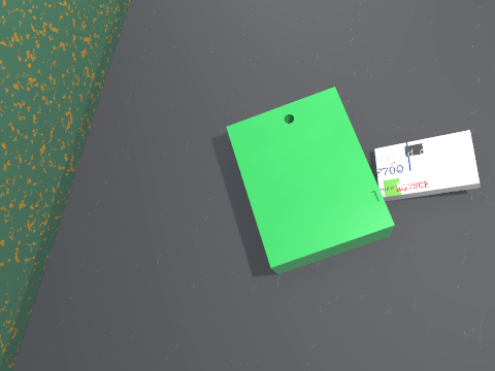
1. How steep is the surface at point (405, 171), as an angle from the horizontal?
~18°.
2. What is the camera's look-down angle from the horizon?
~69°.
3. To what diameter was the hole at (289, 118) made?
~13mm.
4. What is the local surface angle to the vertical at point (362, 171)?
~90°.
